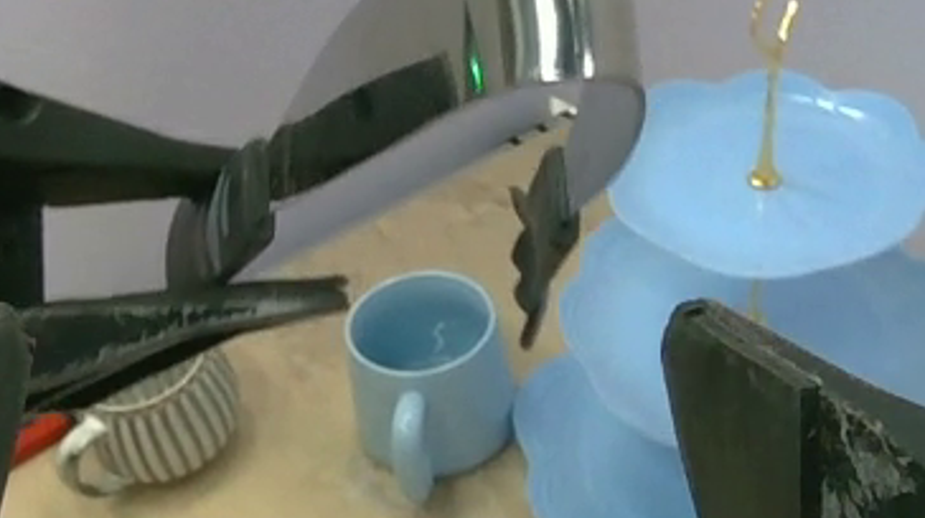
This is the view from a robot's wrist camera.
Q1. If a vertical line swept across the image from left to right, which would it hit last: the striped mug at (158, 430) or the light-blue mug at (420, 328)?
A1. the light-blue mug

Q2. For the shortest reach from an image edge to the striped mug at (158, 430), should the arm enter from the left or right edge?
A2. left

